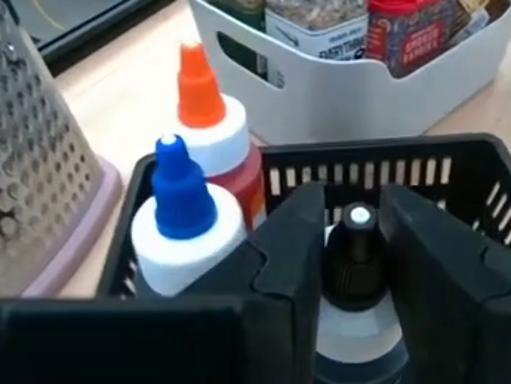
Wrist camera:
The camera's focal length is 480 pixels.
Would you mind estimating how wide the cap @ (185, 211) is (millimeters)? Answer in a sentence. Side to side, the width of the cap @ (185, 211) is about 12 millimeters.
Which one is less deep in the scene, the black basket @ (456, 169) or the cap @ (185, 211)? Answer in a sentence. Between the cap @ (185, 211) and the black basket @ (456, 169), the nearer to the camera turns out to be the cap.
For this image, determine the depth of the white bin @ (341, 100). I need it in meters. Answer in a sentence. The estimated depth of the white bin @ (341, 100) from the camera is 0.223 meters.
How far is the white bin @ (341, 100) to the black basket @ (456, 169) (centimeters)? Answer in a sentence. The vector from the white bin @ (341, 100) to the black basket @ (456, 169) has a length of 6.0 centimeters.
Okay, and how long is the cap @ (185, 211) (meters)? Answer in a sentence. Based on the photo, the length of the cap @ (185, 211) is estimated at 0.025 meters.
